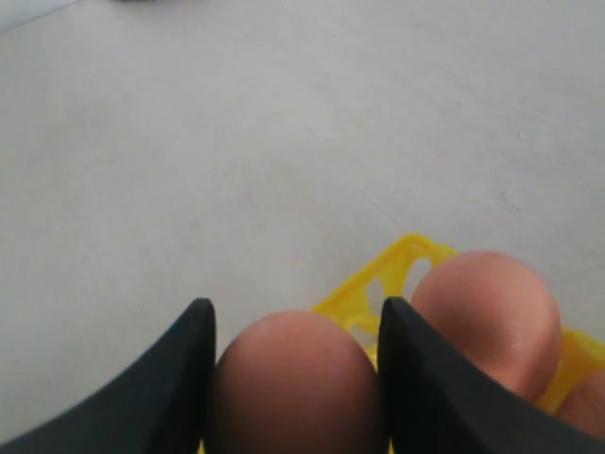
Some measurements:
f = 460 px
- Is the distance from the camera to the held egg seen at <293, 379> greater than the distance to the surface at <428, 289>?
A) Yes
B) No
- B
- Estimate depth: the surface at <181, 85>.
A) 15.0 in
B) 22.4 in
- A
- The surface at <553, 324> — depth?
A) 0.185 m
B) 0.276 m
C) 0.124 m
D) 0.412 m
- C
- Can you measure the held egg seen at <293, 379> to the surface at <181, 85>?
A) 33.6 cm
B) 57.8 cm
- A
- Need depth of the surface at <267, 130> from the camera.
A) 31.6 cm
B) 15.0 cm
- A
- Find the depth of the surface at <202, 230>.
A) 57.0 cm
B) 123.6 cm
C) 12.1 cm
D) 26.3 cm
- D
